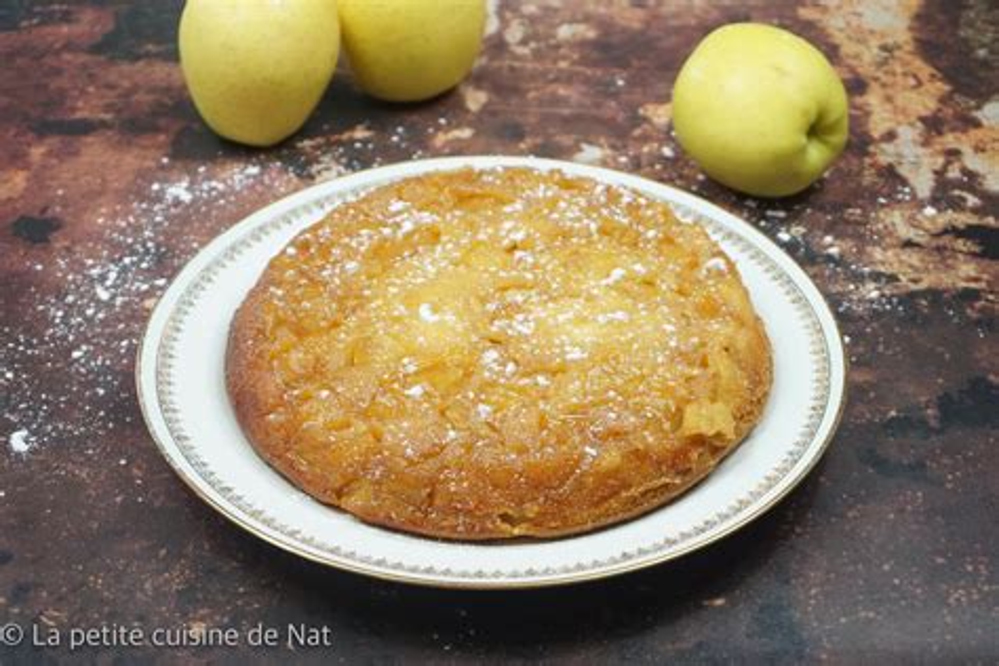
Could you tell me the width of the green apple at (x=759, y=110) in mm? About 77 millimeters.
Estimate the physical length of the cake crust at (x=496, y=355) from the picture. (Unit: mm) About 208 millimeters.
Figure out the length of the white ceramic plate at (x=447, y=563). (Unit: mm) About 266 millimeters.
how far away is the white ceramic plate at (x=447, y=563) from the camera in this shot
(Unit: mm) About 782 millimeters.
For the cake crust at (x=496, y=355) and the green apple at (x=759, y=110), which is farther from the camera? The green apple.
